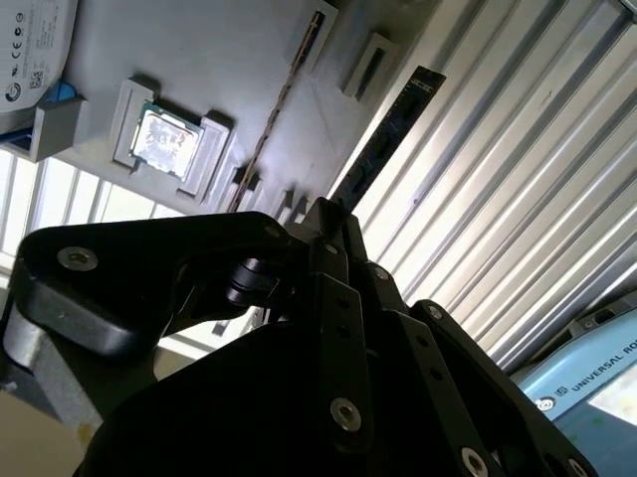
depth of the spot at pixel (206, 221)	0.099 metres
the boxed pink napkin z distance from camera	Not visible
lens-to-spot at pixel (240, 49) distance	0.220 metres
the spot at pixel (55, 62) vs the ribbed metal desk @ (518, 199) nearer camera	The spot at pixel (55, 62)
